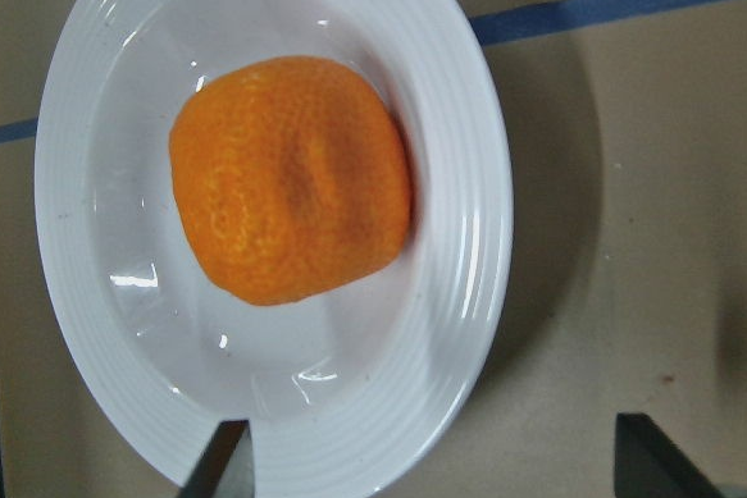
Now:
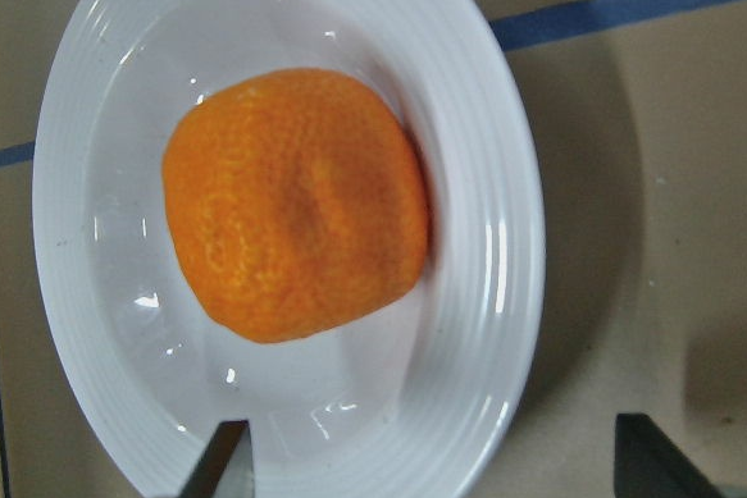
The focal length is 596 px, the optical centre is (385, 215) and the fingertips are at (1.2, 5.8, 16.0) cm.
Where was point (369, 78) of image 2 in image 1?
[359, 66]
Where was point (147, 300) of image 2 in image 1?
[145, 270]
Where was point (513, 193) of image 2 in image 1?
[486, 175]
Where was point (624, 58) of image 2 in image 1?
[589, 55]
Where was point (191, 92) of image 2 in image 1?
[192, 75]
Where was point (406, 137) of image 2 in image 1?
[393, 121]
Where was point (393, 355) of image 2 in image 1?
[376, 320]
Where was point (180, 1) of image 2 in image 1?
out of view
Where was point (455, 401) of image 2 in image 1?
[428, 363]
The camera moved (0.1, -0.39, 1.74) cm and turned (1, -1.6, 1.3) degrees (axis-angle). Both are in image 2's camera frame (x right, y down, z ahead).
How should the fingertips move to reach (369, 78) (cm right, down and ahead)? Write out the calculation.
Match in image 1: (359, 66)
Lens distortion: small
Corrected for the turn = (359, 66) rotated by (-1, 1.6, -1.3) degrees = (372, 78)
Disparity in x = 372 − 369 = 3 px, too small to triangulate
Depth ≈ 17.9 cm
Right of the camera = (x − centre x) × depth ÷ focal length = (369 − 385) × 17.9 ÷ 596 = -0.5 cm
Down from the camera = (y − centre y) × depth ÷ focal length = (78 − 215) × 17.9 ÷ 596 = -4.1 cm
Offset = (right, down, depth) − fingertips = (-0.5, -4.1, 17.9) − (1.2, 5.8, 16.0) = (-1.7, -9.9, 1.9) cm
Between the fingers? no
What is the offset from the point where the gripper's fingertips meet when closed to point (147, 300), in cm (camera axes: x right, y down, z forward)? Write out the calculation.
Match in image 1: (145, 270)
Lens distortion: small
Corrected for the turn = (145, 270) rotated by (-1, 1.6, -1.3) degrees = (165, 285)
Disparity in x = 165 − 147 = 18 px
Pixels from centre = 165 − 385 = -220 px
Depth = (focal length × move right − pixels from centre × move ahead) ÷ disparity = (596 × 0.1 − (-220) × 1.74) ÷ 18 = (59.6 − (-382.8)) ÷ 18 = 442.4 ÷ 18 = 24.6 cm
Right of the camera = (x − centre x) × depth ÷ focal length = (147 − 385) × 24.6 ÷ 596 = -9.8 cm
Down from the camera = (y − centre y) × depth ÷ focal length = (300 − 215) × 24.6 ÷ 596 = 3.5 cm
Offset = (right, down, depth) − fingertips = (-9.8, 3.5, 24.6) − (1.2, 5.8, 16.0) = (-11.0, -2.3, 8.6) cm
Between the fingers? no
